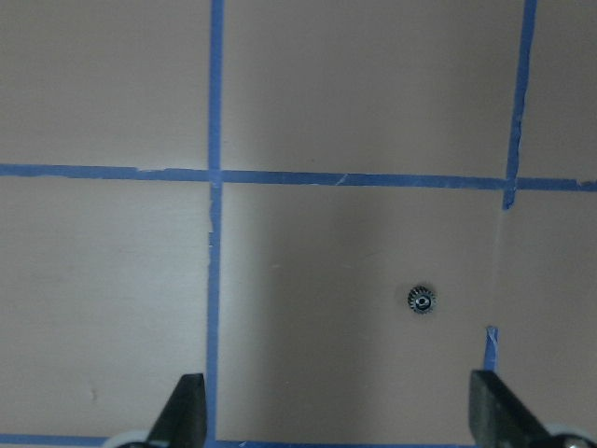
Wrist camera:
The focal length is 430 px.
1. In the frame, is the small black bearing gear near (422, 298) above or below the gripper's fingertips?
In the frame, the small black bearing gear near (422, 298) is above the gripper's fingertips.
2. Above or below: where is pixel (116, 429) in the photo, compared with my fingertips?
Pixel (116, 429) appears below the fingertips in the photo.
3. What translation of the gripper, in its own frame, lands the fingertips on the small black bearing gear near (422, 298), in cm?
In the end effector's own frame, reaching the small black bearing gear near (422, 298) takes a move of 8.9 centimeters to the right, 2.8 centimeters down and 20.7 centimeters forward.
